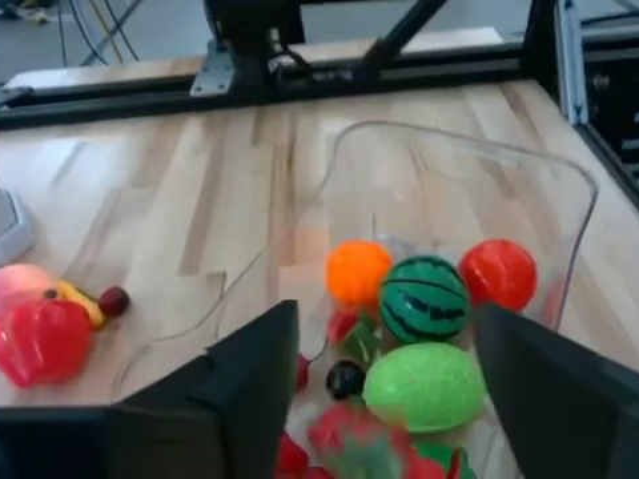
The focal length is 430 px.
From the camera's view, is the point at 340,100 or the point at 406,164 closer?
the point at 406,164

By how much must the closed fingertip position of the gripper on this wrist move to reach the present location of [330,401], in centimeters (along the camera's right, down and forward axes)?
(-1.0, 8.5, 16.9)

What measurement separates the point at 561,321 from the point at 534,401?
263mm

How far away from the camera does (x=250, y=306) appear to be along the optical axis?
343 mm

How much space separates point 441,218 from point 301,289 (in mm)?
143

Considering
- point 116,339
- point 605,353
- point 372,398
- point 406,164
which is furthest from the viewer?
point 406,164

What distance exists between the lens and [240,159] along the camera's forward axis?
489 mm

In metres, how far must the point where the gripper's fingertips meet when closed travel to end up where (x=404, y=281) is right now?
0.16

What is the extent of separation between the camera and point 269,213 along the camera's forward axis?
1.369 feet

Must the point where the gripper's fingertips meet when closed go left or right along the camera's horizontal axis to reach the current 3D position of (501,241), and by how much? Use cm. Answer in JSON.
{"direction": "right", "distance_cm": 11.1}

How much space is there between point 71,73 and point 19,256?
39.2cm

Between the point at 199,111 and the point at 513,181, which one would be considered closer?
the point at 513,181

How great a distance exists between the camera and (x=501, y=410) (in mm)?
89

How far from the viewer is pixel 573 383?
0.06 meters

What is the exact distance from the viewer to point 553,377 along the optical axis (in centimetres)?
6.9

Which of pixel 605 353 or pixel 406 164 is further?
pixel 406 164

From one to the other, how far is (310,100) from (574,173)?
0.33m

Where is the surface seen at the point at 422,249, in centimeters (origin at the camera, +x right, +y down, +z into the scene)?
(8.8, 0.9, 36.3)

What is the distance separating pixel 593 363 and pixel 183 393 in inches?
2.56

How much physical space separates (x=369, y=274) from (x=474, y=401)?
110mm

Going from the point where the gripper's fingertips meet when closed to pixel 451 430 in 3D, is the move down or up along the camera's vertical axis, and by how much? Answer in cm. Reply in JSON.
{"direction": "down", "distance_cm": 9.5}

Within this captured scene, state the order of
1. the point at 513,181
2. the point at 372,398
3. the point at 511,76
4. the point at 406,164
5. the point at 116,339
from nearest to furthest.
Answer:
the point at 372,398
the point at 116,339
the point at 513,181
the point at 406,164
the point at 511,76

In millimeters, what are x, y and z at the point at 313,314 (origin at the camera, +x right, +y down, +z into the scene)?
(-4, 57, 330)

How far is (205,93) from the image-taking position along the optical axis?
560mm

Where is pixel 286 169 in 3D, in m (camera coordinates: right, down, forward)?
(-0.034, -0.074, 0.465)

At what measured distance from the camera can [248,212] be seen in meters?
0.42

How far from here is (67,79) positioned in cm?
66.7
